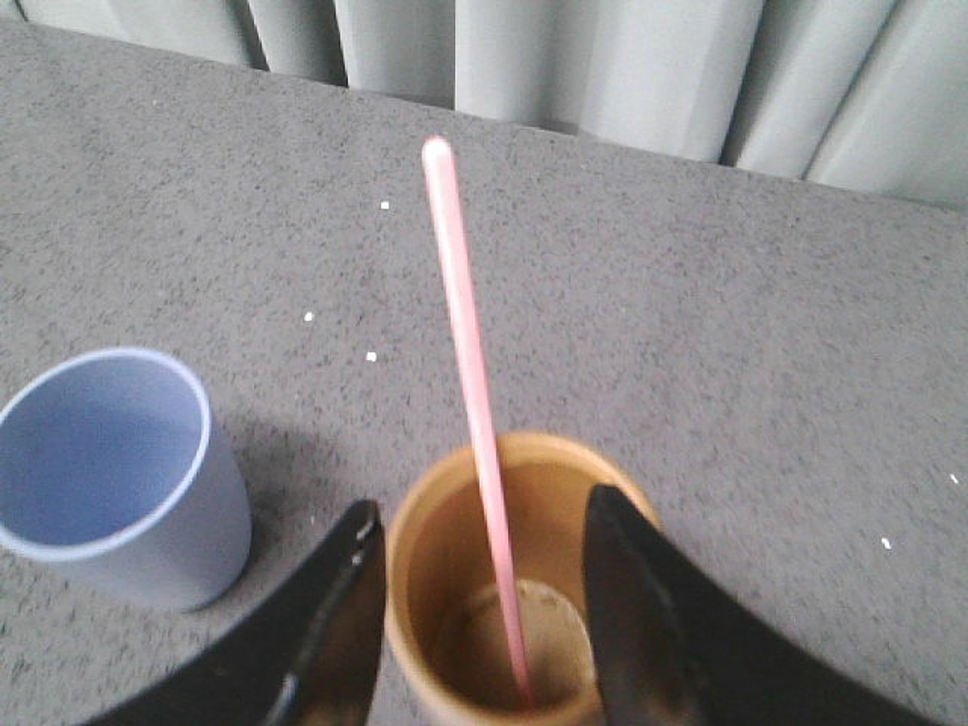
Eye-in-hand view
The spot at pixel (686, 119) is 30 millimetres above the tabletop.
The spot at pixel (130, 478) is 40 millimetres above the tabletop.
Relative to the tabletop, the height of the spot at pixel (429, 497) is 123 millimetres.
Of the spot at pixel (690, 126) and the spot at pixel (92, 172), the spot at pixel (690, 126) is higher.
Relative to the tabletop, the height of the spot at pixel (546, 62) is 31 millimetres.
